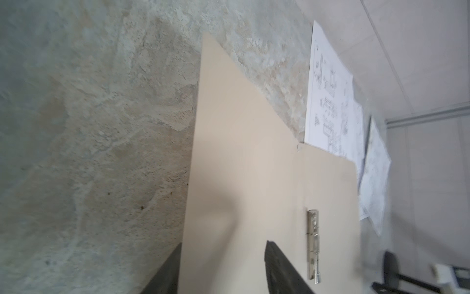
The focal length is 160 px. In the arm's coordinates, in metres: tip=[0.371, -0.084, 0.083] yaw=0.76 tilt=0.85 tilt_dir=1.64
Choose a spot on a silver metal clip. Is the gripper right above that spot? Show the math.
Silver metal clip: pixel (312, 213)
Going straight down, the gripper lands at: (180, 225)
Gap right in the image ~ 0.205 m
Gap up in the image ~ -0.010 m, after correcting for the viewing angle (in raw pixels, the point is above the landing spot)
Image right, in the arm's axes = (cos(yaw), sin(yaw)) = (cos(0.76), sin(0.76)) = (0.725, 0.689)
Image up, in the arm's axes = (-sin(yaw), cos(yaw)) = (-0.689, 0.725)
Move = gap right * image right + gap up * image up = 0.205 * (0.725, 0.689) + (-0.010) * (-0.689, 0.725) = (0.156, 0.134) m
New position = tip + move = (0.371, -0.084) + (0.156, 0.134) = (0.527, 0.050) m
Length of the move = sqrt(0.156**2 + 0.134**2) = 0.206 m
Lined up (within 0.02 m)? 0.206 >= 0.02, so no
